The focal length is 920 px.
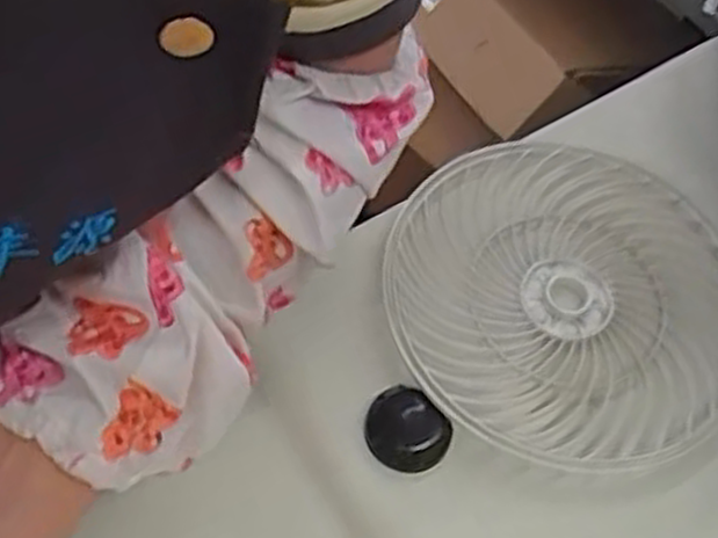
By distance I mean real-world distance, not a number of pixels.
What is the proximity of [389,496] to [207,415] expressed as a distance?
0.133 meters

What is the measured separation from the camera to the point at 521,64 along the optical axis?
793 millimetres

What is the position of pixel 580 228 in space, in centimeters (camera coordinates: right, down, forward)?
(11.7, -2.1, 48.9)

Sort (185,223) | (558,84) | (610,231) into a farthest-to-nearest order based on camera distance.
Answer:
1. (558,84)
2. (610,231)
3. (185,223)

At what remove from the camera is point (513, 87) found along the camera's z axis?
0.796 metres

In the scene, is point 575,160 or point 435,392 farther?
point 575,160

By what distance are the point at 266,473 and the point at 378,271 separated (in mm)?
113

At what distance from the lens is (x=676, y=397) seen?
17.26 inches

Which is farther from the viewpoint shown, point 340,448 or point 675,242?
point 675,242

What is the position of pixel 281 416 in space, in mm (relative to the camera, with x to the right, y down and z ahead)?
(-36, 69, 430)

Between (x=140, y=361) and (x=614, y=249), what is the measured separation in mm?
278

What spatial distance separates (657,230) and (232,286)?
272 mm

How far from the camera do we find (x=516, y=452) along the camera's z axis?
0.411 meters

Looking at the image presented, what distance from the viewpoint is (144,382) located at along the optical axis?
0.999ft

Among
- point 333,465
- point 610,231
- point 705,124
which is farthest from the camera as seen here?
point 705,124

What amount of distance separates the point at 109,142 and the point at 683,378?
32.4 cm

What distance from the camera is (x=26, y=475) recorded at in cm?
31.0

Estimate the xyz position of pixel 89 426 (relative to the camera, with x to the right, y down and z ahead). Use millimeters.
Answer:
(-89, 52, 303)

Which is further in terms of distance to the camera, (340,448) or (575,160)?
(575,160)

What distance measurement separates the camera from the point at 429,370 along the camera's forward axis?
1.412 feet

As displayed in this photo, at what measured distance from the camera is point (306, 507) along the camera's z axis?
41.6 centimetres

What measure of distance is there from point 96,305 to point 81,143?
10.3 centimetres

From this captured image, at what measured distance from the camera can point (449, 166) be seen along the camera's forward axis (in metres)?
0.495
